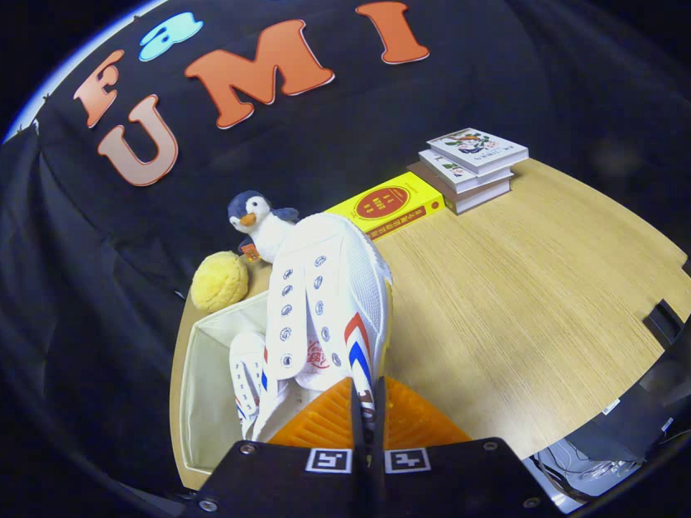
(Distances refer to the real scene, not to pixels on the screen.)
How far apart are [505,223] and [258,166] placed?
68.9cm

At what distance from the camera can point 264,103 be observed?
617mm

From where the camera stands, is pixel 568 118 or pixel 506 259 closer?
pixel 506 259

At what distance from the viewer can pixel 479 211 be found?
1.723 ft

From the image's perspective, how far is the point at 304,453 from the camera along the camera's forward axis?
6.4cm

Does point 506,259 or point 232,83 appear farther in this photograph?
point 232,83

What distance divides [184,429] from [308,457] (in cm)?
28.8

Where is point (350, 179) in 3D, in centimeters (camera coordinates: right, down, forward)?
(1.2, -28.3, 81.6)

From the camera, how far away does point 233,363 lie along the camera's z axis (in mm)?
344

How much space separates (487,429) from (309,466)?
29.1 cm

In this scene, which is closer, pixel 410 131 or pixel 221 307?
pixel 221 307

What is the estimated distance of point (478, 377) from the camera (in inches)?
11.24

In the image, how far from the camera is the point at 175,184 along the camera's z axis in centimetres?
74.4

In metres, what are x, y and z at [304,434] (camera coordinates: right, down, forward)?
(-0.018, 0.077, 0.083)

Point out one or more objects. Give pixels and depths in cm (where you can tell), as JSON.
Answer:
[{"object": "yellow fluffy ball", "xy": [220, 281], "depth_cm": 57.2}, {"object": "penguin plush", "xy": [260, 223], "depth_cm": 59.0}, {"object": "yellow book", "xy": [393, 203], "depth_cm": 60.0}, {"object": "white shoe", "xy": [326, 290]}, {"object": "open storage box", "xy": [205, 390], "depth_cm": 29.4}, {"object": "wooden table", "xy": [533, 307], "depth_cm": 31.9}]

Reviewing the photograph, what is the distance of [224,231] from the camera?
35.09 inches

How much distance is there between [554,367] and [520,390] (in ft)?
0.184

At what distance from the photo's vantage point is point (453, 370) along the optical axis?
0.310m
